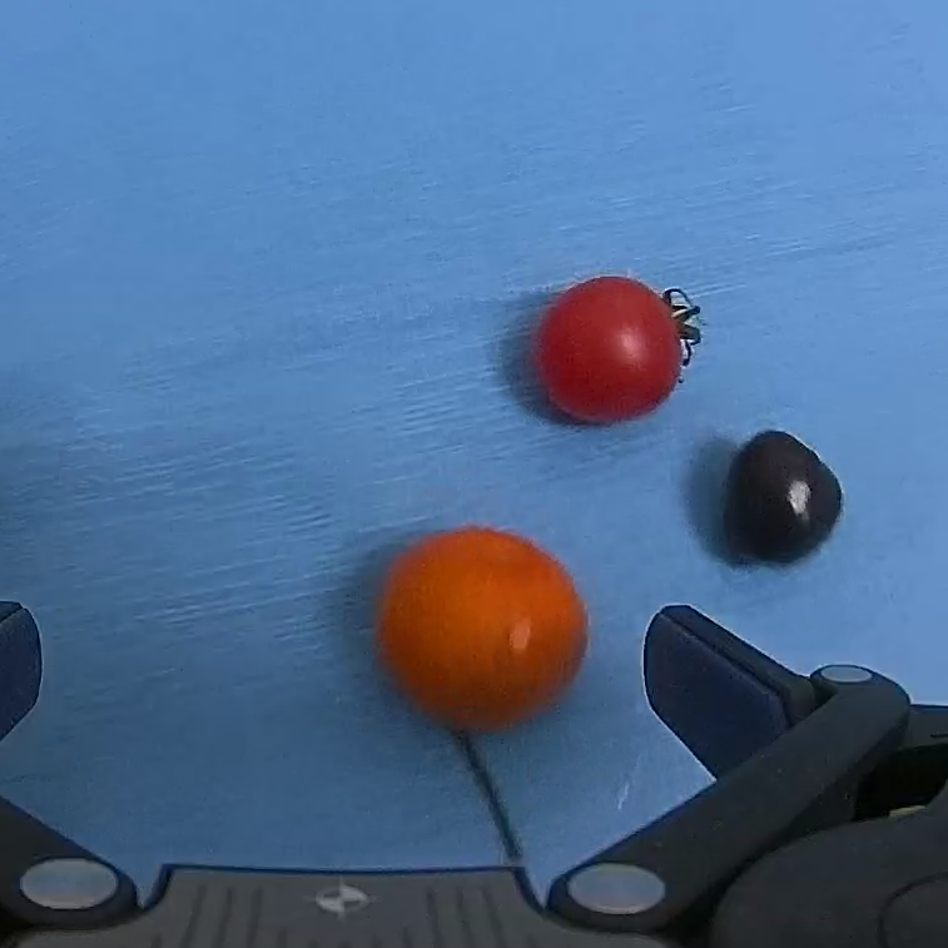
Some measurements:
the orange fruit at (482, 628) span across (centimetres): 3.6
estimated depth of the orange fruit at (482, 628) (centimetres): 15.4
